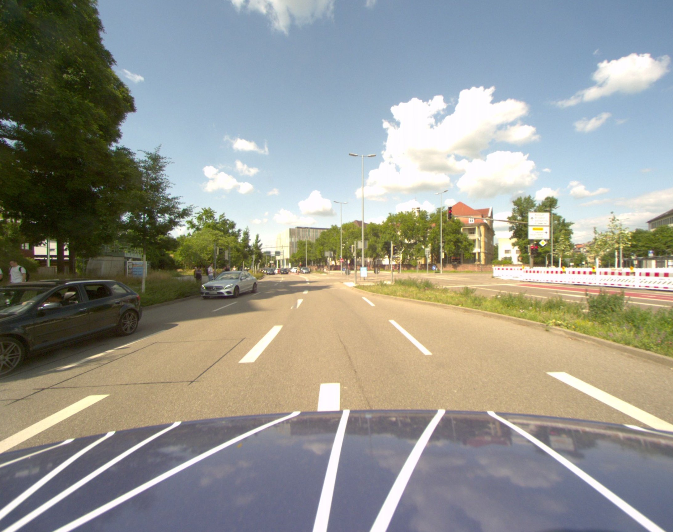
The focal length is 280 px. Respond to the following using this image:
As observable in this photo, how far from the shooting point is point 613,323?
5658 mm

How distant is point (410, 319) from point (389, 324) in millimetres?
958

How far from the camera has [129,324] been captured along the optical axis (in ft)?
23.4

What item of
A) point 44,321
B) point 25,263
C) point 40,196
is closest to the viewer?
point 44,321

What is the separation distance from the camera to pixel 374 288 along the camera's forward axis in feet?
58.0

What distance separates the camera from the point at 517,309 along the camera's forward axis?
784 cm

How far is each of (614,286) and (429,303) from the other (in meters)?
14.6

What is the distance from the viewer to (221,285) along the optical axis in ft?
47.9

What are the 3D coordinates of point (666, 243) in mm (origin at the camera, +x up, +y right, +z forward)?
(6226, 92729, 75310)

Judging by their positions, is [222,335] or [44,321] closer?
[44,321]

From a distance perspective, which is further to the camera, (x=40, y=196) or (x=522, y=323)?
(x=40, y=196)

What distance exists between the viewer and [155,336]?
755 cm

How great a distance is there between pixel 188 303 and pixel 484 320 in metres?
13.5

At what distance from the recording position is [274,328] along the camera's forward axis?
7.99 m

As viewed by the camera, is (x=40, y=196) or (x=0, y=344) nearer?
(x=0, y=344)

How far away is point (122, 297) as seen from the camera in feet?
23.6

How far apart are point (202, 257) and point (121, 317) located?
42839mm

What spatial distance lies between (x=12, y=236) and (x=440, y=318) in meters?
58.4

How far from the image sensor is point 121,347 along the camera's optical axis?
258 inches

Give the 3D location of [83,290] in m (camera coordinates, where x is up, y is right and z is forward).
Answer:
(-0.52, -5.36, 6.20)

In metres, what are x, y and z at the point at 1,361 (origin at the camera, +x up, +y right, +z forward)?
(-1.46, -5.12, 4.51)

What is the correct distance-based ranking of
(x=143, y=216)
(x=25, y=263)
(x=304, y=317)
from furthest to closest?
(x=25, y=263) > (x=143, y=216) > (x=304, y=317)

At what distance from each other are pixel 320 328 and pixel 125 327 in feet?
15.5
